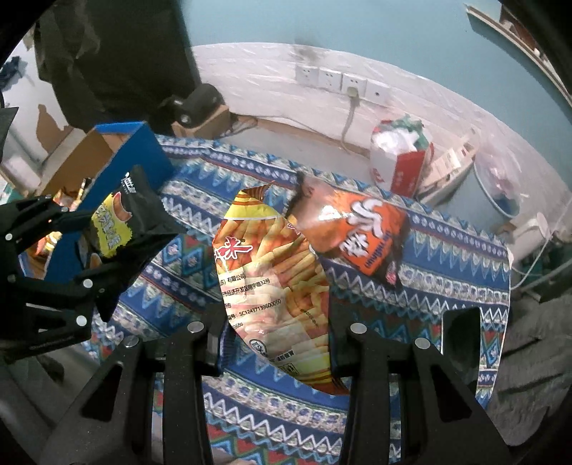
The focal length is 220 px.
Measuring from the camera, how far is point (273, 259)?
8.9cm

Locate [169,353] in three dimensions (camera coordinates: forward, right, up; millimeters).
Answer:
(60, -36, -41)

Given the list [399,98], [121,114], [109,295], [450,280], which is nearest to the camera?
[109,295]

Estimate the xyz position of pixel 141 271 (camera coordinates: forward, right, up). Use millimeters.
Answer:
(147, -106, -31)

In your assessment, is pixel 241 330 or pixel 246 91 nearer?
pixel 241 330

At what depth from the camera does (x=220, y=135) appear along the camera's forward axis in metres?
0.940

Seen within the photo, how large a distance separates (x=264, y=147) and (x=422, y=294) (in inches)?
32.31

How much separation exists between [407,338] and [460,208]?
59.5 cm

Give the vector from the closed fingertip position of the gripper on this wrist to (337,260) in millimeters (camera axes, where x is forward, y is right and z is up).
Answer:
(145, 77, 0)

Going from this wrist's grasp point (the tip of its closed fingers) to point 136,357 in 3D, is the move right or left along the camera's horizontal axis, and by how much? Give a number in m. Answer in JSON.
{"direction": "left", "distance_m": 0.048}

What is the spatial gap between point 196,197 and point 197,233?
5.7 cm

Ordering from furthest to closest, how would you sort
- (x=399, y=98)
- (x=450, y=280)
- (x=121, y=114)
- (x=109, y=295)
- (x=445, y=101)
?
1. (x=121, y=114)
2. (x=399, y=98)
3. (x=445, y=101)
4. (x=450, y=280)
5. (x=109, y=295)

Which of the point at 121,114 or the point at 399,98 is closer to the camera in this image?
the point at 399,98

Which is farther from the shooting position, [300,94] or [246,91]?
[246,91]

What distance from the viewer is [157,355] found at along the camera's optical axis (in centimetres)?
6.2

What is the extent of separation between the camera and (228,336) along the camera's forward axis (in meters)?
0.080

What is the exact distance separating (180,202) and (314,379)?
296mm

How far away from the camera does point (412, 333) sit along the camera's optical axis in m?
0.221

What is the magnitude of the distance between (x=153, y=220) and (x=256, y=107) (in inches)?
36.13

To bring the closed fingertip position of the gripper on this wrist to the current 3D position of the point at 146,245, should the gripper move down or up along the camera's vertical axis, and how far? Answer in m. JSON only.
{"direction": "up", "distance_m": 0.027}

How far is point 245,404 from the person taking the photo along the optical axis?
7.49 inches

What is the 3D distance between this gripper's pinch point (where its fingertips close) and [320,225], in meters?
0.115

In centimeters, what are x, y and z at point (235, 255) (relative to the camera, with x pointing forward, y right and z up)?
(9.0, -1.7, -1.0)

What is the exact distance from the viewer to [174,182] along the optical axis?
0.322m

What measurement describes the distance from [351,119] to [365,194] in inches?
22.89

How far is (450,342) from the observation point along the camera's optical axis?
19.4 centimetres

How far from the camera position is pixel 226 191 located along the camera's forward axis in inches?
12.55
